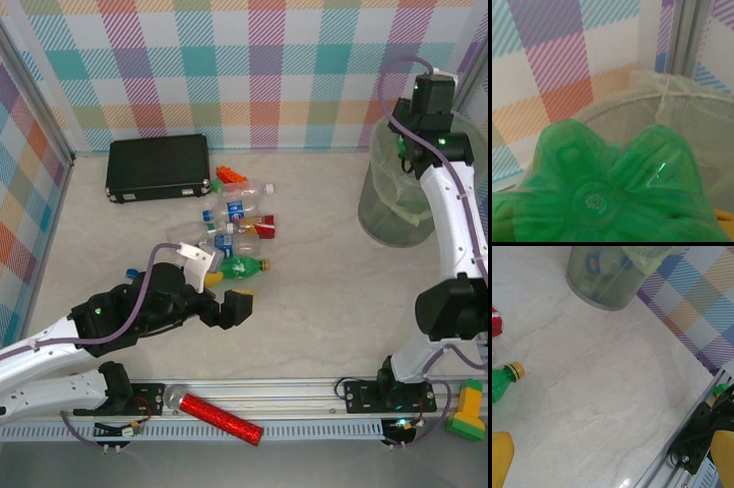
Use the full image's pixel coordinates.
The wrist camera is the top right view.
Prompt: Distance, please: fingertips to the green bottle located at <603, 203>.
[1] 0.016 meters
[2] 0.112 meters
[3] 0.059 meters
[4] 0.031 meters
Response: 4

